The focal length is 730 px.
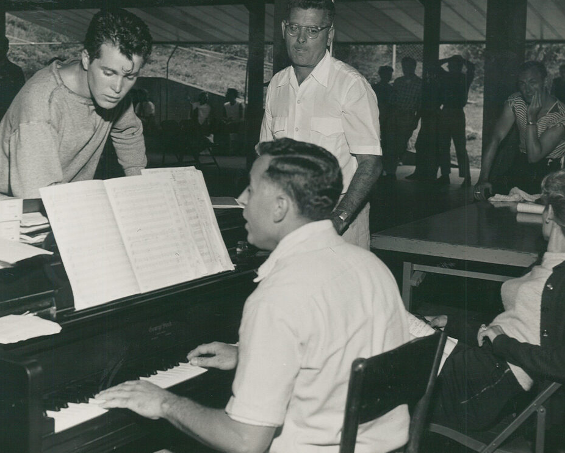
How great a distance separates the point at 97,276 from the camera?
196cm

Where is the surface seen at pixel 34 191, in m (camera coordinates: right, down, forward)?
(-0.78, -0.11, 2.29)

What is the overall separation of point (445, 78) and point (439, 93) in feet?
0.88

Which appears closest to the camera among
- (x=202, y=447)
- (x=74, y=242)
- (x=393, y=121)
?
(x=74, y=242)

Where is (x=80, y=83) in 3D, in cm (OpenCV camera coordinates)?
(-69, -49, 250)

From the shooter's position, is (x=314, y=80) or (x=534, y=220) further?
(x=534, y=220)

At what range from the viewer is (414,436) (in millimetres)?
1778

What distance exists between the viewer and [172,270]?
217cm

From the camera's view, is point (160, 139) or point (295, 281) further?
point (160, 139)

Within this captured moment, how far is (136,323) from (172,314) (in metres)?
0.15

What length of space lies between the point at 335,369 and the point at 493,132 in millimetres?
4114

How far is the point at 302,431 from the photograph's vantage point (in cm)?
160

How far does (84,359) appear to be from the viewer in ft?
6.39

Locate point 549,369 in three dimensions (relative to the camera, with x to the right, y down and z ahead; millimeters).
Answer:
(840, 448, 2273)

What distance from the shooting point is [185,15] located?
31.4 ft

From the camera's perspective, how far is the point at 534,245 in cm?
330

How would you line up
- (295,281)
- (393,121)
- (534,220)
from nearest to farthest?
(295,281) < (534,220) < (393,121)

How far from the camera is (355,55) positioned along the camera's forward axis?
44.9ft

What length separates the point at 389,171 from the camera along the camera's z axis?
12417mm

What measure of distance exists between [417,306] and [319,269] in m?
4.45

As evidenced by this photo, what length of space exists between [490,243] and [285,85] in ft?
3.94

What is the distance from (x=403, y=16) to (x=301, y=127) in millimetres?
10043

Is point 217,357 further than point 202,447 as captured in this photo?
No
